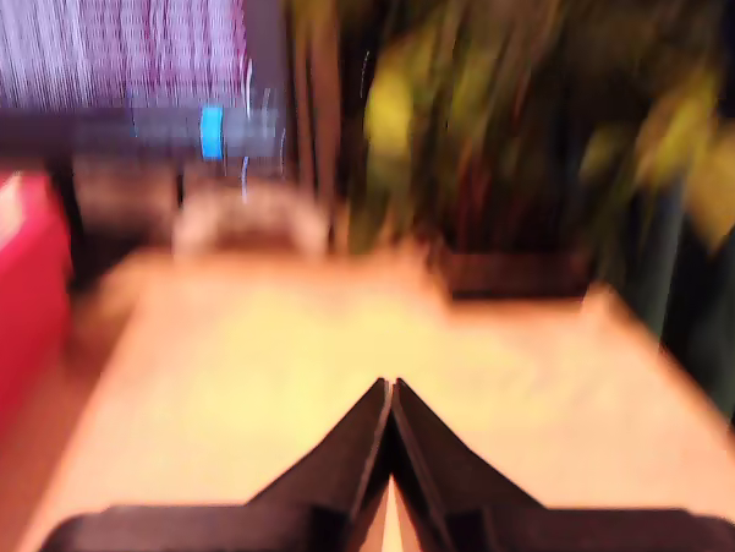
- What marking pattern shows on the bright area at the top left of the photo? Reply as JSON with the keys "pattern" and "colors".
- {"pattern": "fine vertical streaks", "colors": ["purple", "white"]}
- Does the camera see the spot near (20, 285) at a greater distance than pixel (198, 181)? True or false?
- false
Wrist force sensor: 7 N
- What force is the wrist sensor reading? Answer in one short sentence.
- The wrist force sensor reads 7 N.
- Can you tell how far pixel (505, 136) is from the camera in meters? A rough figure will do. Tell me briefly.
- 0.41 m.
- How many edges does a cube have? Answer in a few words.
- Twelve edges.
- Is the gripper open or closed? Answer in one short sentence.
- The gripper looks closed, with its fingertips almost touching.
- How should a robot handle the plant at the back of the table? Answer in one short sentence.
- Hold it gently by its container and keep it upright so the leaves aren't damaged.
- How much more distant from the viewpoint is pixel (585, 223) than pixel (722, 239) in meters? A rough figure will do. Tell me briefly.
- About 0.09 m further away.
